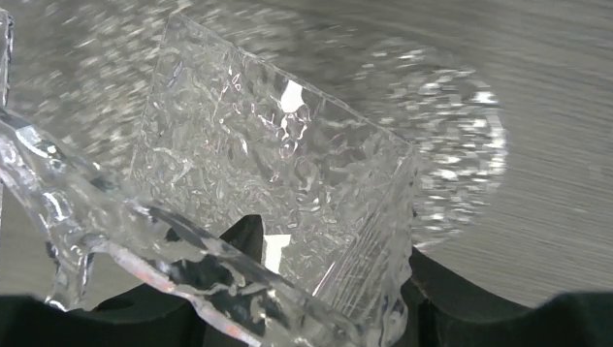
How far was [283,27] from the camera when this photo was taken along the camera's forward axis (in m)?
0.204

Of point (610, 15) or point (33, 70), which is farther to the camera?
point (33, 70)

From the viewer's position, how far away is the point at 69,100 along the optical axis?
236 mm

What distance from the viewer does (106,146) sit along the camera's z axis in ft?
0.798

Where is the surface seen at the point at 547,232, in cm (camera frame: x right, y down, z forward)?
(13.2, 3.2, 22.2)

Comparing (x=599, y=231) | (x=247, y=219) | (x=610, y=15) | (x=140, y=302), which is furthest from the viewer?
(x=599, y=231)

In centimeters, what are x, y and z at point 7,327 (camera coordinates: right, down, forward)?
(-2.5, 1.3, 3.5)

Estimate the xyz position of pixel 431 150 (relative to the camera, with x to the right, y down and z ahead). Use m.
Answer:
(0.065, -0.012, 0.215)

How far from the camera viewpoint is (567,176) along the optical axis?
210 millimetres

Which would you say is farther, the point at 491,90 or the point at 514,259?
the point at 514,259

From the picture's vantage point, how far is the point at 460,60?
0.197 metres

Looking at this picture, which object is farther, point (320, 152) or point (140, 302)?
point (320, 152)

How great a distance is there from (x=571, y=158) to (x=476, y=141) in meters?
0.049

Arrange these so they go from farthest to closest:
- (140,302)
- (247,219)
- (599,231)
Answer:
1. (599,231)
2. (247,219)
3. (140,302)

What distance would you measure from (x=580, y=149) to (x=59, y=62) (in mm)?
275

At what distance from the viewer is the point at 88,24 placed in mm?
218

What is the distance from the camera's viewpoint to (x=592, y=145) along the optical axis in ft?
0.664

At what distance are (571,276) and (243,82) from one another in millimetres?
210

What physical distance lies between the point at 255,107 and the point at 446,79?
94 millimetres

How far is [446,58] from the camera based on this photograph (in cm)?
19.8

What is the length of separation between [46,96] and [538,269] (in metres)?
0.294

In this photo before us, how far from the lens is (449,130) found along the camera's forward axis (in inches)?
8.26

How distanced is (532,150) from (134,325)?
0.209 m
